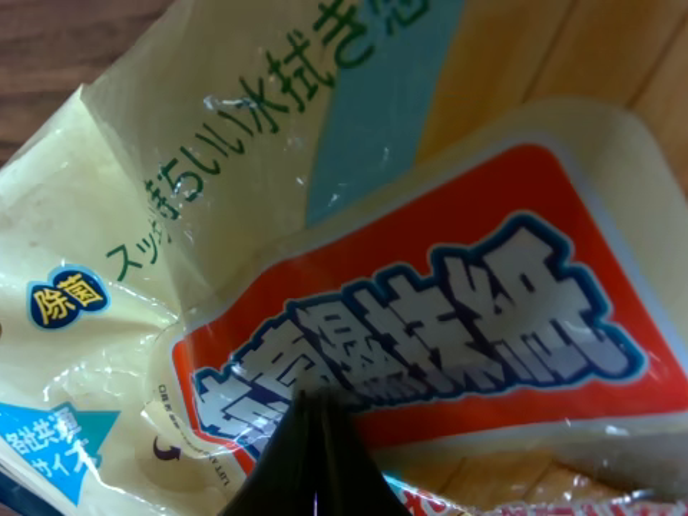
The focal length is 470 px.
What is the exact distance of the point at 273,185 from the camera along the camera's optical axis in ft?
0.322

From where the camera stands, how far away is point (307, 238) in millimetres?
98

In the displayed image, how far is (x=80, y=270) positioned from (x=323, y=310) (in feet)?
0.205

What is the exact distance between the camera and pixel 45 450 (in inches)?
4.73

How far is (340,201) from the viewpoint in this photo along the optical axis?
9.6cm

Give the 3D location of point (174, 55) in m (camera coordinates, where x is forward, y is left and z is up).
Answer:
(0.093, 0.035, 0.042)

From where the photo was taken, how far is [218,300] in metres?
0.107

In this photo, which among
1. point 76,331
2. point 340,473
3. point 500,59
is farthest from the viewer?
point 76,331

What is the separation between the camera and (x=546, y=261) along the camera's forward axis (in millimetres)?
88

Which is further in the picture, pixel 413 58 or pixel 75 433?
pixel 75 433

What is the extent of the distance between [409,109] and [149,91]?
2.17 inches

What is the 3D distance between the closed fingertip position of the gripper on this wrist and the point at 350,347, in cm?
1.8

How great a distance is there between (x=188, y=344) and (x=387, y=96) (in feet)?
0.238

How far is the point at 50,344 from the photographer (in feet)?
0.385

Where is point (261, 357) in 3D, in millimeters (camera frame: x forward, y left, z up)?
(105, 19, -23)

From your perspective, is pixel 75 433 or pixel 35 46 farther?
pixel 75 433

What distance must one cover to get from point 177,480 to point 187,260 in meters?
0.065

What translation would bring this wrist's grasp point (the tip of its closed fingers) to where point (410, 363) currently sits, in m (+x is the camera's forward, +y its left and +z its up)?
(0.003, -0.020, 0.013)

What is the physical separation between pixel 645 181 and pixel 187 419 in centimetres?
11.3

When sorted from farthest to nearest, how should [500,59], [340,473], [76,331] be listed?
[76,331] → [500,59] → [340,473]

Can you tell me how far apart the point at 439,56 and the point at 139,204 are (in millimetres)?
73

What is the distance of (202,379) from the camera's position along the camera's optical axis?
110 millimetres

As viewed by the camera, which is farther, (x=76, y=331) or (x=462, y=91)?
(x=76, y=331)

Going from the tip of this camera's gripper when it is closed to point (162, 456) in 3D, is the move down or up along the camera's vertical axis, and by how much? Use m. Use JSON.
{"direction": "down", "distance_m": 0.020}

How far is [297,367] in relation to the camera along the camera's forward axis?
0.340 ft

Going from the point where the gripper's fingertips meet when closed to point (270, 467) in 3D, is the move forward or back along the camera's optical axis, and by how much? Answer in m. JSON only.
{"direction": "back", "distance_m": 0.029}

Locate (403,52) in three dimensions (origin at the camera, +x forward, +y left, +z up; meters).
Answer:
(0.087, -0.011, 0.038)
